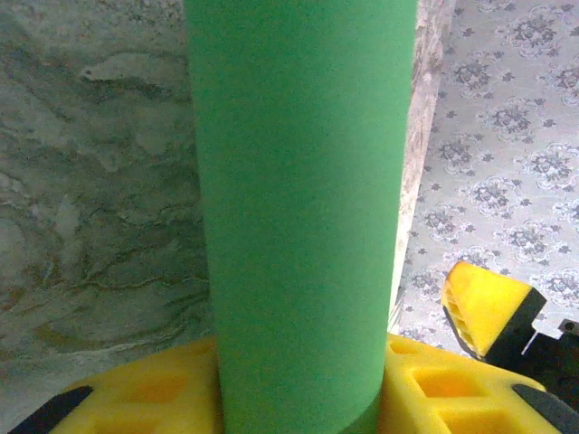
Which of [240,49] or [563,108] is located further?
[563,108]

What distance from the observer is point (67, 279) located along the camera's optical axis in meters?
0.09

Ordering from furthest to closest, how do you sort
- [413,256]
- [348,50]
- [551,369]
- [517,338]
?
1. [413,256]
2. [517,338]
3. [551,369]
4. [348,50]

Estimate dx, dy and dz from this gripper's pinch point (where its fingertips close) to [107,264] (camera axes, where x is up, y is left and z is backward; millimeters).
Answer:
(22, 52, -3)

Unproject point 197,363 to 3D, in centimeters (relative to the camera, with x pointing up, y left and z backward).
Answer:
(-3.0, 2.0, -7.2)

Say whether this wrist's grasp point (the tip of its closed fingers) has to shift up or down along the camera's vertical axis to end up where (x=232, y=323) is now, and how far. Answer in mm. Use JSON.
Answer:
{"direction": "up", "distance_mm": 18}

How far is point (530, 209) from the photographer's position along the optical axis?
524mm

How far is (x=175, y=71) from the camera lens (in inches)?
3.96

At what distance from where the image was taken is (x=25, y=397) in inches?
3.33

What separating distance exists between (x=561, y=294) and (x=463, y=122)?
0.30 meters

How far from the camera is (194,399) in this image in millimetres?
61

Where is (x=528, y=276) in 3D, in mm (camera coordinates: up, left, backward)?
(-91, -365, -547)

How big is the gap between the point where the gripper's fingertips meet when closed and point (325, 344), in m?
0.04

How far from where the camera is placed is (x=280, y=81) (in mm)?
43

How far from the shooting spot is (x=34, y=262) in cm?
7.9

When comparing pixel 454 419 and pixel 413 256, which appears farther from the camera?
pixel 413 256

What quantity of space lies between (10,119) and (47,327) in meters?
0.05

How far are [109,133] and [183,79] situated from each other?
2.9 cm

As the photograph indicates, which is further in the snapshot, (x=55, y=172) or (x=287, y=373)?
(x=55, y=172)

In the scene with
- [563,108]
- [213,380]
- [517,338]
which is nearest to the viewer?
[213,380]

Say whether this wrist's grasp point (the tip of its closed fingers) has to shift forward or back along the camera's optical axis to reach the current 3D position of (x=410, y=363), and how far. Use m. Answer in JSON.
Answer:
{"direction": "back", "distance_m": 0.022}

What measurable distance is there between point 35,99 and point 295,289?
67mm

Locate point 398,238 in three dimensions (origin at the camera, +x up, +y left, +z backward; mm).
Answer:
(-27, -135, -459)

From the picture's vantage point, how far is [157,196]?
0.346 feet

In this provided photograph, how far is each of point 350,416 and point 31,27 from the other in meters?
0.10

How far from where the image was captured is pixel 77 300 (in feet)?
0.30

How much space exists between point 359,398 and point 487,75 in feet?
1.89
